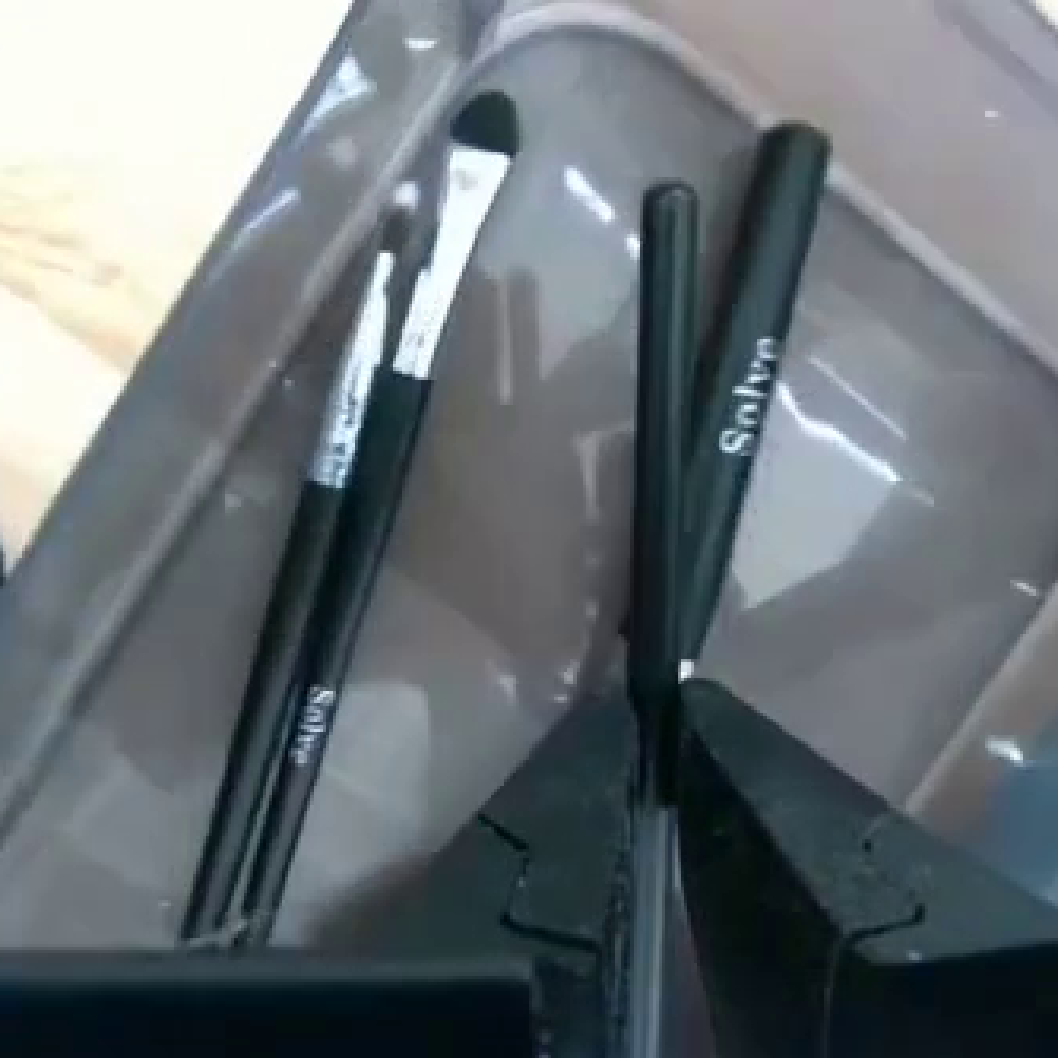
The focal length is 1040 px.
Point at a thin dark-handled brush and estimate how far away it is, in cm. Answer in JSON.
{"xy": [486, 144], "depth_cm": 13.4}
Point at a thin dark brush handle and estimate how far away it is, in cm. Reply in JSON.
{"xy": [787, 178], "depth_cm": 13.7}
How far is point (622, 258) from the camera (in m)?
0.142
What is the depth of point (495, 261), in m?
0.139
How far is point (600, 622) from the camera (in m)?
0.153
